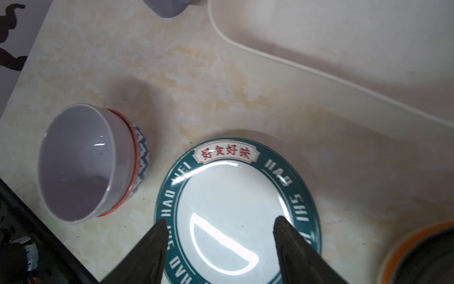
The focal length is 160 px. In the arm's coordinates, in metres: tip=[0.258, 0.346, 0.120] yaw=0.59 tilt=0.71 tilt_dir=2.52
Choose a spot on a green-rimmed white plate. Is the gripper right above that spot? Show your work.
Green-rimmed white plate: pixel (230, 185)
Going straight down, the gripper lands at: (244, 196)
Offset right in the picture: about -0.017 m
Offset up in the picture: about 0.012 m
Picture right, in the arm's axes = (cos(yaw), sin(yaw)) = (cos(0.59), sin(0.59)) = (0.831, 0.556)
Picture up, in the arm's axes = (-sin(yaw), cos(yaw)) = (-0.556, 0.831)
Move = offset right * picture right + offset up * picture up = -0.017 * (0.831, 0.556) + 0.012 * (-0.556, 0.831) = (-0.021, 0.001) m
Target = tip + move = (0.258, 0.346) + (-0.021, 0.001) = (0.237, 0.347) m
Length of the move = sqrt((-0.021)^2 + 0.001^2) = 0.021 m
Lined up (within 0.02 m)? 0.021 >= 0.02, so no
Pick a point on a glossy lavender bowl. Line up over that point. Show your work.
Glossy lavender bowl: pixel (87, 153)
Going straight down, the gripper lands at: (244, 196)
Offset right in the picture: about -0.209 m
Offset up in the picture: about 0.051 m
Picture right, in the arm's axes = (cos(yaw), sin(yaw)) = (cos(0.59), sin(0.59)) = (0.831, 0.556)
Picture up, in the arm's axes = (-sin(yaw), cos(yaw)) = (-0.556, 0.831)
Move = offset right * picture right + offset up * picture up = -0.209 * (0.831, 0.556) + 0.051 * (-0.556, 0.831) = (-0.202, -0.074) m
Target = tip + move = (0.258, 0.346) + (-0.202, -0.074) = (0.056, 0.272) m
Length of the move = sqrt((-0.202)^2 + (-0.074)^2) = 0.215 m
Already lined up (within 0.02 m)? 0.215 >= 0.02, so no
